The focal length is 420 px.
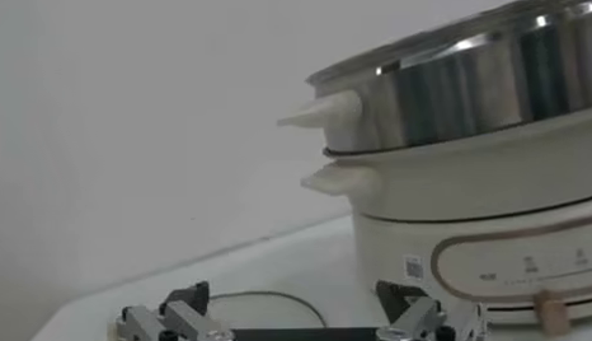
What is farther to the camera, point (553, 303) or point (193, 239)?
point (193, 239)

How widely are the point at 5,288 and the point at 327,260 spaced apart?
526 millimetres

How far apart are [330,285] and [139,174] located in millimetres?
370

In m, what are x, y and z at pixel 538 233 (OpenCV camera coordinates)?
(0.155, 0.041, 0.274)

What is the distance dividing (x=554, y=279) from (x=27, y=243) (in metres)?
0.702

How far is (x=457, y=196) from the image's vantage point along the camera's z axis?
29.2 centimetres

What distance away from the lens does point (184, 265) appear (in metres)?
0.682

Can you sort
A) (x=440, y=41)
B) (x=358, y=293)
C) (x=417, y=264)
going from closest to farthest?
(x=440, y=41), (x=417, y=264), (x=358, y=293)

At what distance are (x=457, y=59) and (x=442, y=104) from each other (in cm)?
2.9

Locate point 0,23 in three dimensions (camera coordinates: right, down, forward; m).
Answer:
(-0.436, -0.216, 0.596)

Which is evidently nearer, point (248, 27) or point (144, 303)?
point (144, 303)

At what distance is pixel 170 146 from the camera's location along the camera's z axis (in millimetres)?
665

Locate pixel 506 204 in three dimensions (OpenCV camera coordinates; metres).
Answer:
(0.137, 0.022, 0.280)

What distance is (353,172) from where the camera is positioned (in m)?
0.343

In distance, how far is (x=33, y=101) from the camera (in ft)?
2.024

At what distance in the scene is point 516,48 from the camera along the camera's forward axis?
0.257 meters

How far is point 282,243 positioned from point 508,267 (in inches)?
16.34

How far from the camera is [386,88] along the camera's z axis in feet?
0.989

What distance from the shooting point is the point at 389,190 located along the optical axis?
329mm

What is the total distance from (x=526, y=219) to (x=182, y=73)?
534 millimetres

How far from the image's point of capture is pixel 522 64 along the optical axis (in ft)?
0.845

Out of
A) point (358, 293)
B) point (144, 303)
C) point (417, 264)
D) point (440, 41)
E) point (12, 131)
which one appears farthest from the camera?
point (12, 131)
